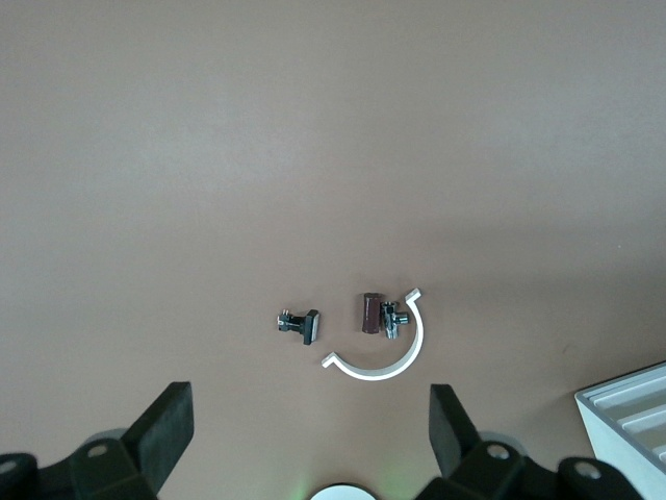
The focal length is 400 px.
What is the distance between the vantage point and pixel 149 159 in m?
0.63

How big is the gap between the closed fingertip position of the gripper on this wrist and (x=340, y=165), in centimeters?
50.2

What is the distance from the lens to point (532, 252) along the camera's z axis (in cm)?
63.8

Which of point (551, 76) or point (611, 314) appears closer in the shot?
point (551, 76)

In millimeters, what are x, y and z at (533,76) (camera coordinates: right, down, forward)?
(292, -263, 592)

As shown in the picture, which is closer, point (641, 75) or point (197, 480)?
point (641, 75)

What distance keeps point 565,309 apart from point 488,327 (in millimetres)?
127

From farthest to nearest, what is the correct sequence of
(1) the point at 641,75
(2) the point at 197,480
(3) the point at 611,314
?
(2) the point at 197,480 → (3) the point at 611,314 → (1) the point at 641,75

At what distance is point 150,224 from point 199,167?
4.90 inches

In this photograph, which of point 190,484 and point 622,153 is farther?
point 190,484

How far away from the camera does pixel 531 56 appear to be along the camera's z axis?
1.929 feet

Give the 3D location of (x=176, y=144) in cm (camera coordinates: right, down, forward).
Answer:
(-24.9, -17.2, 62.6)

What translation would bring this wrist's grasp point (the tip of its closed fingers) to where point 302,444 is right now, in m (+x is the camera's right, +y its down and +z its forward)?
(-0.050, 0.273, 0.546)

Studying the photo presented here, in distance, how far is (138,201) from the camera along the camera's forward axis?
2.111ft

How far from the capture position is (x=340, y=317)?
0.67 m

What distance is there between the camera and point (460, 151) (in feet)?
2.02

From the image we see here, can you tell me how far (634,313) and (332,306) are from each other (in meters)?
0.49

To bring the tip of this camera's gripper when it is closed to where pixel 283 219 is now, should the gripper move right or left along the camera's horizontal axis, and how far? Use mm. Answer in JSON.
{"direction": "left", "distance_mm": 73}

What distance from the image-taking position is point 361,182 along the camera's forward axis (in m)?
0.63

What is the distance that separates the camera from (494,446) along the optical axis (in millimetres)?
112

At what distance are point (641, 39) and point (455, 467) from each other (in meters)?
0.72

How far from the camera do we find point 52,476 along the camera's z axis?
10.6cm

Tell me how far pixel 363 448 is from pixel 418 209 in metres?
0.43

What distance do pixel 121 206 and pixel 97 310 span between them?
18.5 centimetres

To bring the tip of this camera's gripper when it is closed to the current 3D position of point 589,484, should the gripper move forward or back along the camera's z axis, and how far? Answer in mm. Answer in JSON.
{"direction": "back", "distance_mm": 72}

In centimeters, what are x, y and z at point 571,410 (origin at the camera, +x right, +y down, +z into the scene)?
(40.3, 26.7, 68.3)

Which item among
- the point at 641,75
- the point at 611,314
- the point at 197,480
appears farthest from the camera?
the point at 197,480
